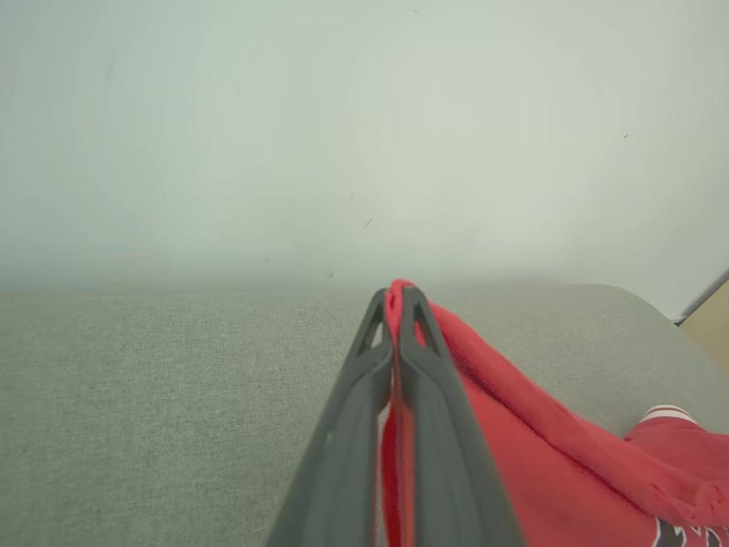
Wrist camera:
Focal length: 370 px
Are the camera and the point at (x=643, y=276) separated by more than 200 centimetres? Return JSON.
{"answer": false}
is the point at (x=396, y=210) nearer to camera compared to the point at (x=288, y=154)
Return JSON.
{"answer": false}
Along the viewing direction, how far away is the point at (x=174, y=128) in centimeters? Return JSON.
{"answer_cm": 34.4}
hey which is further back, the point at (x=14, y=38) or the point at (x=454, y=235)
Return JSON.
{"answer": "point at (x=454, y=235)"}
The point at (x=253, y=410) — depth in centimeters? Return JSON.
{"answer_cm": 25.0}
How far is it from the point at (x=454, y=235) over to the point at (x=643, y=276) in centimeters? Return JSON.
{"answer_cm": 59.8}
